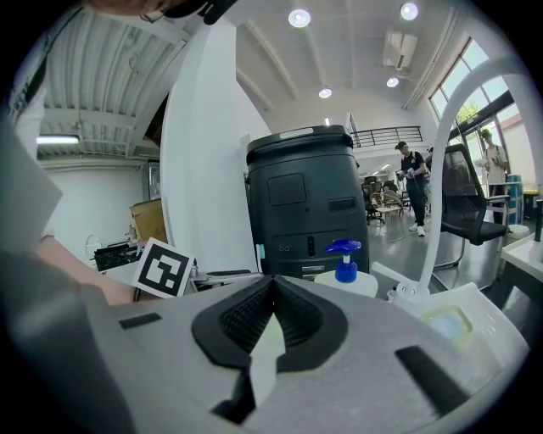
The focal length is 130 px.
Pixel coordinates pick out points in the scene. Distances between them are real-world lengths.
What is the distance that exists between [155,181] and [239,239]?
6.639 feet

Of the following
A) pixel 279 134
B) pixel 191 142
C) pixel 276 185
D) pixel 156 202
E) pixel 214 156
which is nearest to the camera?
pixel 191 142

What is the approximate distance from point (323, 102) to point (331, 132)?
6504mm

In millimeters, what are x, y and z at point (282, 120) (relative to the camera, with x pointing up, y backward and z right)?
(4418, -5336, 445)

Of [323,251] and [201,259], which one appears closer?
[201,259]

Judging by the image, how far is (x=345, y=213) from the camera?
0.493m

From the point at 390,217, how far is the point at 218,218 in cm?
419.2

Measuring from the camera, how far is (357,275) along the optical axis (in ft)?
0.526

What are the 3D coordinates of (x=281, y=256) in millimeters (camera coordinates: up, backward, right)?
(-198, -564, 39)

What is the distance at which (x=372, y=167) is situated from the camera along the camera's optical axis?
502.4cm

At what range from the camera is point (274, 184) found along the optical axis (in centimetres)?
54.9

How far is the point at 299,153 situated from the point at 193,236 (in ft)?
1.658

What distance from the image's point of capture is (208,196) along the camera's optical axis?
364 mm

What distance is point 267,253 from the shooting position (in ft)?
1.931

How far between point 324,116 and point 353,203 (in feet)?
21.144

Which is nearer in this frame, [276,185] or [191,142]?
[191,142]

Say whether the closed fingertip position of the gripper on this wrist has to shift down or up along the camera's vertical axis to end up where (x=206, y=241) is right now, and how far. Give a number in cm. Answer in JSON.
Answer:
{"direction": "down", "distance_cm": 3.0}

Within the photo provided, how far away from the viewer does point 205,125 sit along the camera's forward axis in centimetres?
35.5

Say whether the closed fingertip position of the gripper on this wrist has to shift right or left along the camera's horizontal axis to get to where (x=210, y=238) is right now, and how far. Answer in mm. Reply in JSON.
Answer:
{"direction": "left", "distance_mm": 179}

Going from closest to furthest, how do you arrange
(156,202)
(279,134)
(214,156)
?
(214,156), (279,134), (156,202)

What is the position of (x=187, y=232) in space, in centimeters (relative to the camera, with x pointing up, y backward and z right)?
(-5.7, -33.1, -24.7)

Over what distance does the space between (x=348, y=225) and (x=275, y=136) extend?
18.77 inches

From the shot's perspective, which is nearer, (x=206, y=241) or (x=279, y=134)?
(x=206, y=241)

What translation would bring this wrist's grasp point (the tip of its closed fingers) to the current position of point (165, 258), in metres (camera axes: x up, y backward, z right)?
(-0.005, -0.023, -0.128)

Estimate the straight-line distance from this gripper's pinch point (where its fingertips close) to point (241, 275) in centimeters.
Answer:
10.9

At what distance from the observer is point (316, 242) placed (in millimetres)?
517

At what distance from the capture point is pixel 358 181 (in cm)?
50.1
